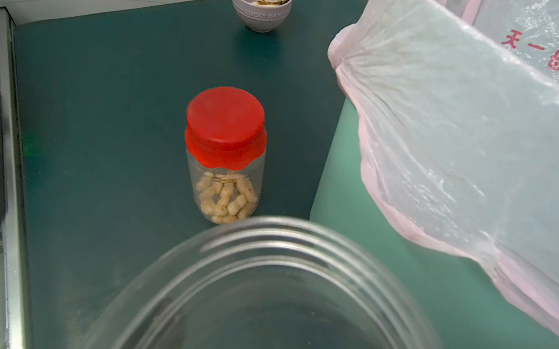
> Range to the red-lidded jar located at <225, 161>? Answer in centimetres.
24
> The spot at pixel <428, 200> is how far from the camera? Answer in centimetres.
13
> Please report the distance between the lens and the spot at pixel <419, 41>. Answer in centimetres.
12
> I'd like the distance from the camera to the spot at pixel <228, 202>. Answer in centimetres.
29
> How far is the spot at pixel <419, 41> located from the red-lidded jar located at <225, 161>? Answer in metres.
0.16
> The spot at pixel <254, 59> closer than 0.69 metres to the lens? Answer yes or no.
yes
